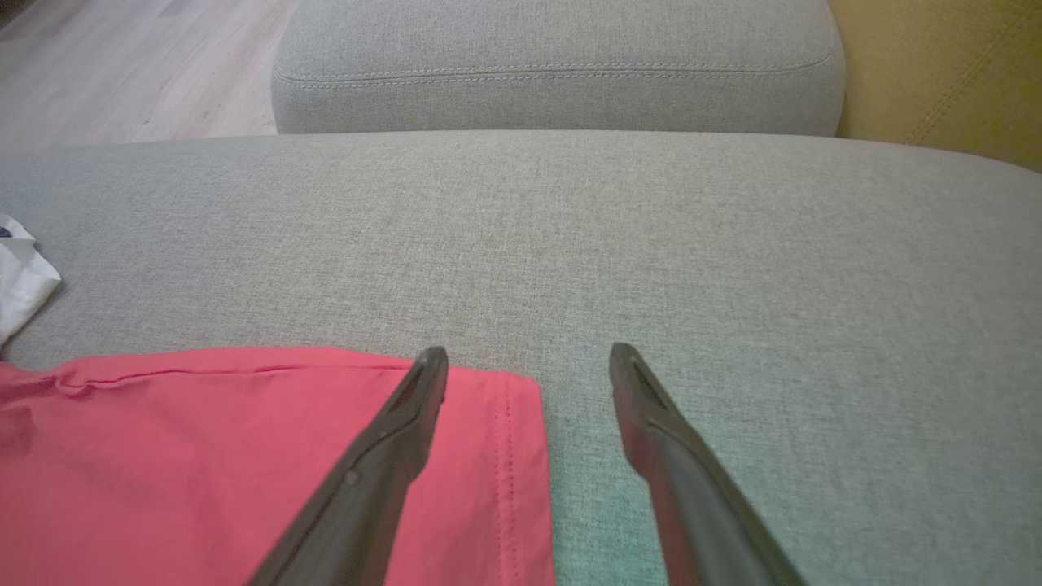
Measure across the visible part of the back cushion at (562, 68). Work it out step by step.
Actual size ≈ 51.8 cm
Edges: (273, 68), (845, 68)
Size in the image = 845 - 273 = 572 px
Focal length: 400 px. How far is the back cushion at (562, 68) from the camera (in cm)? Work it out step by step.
Distance from the camera = focal length * actual size / size in the image = 400 * 51.8 / 572 = 36.2 cm
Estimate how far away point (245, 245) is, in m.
0.206
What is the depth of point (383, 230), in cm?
20.4
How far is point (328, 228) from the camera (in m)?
0.208
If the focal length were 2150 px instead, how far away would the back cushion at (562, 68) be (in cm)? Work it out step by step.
Distance from the camera = focal length * actual size / size in the image = 2150 * 51.8 / 572 = 194.7 cm
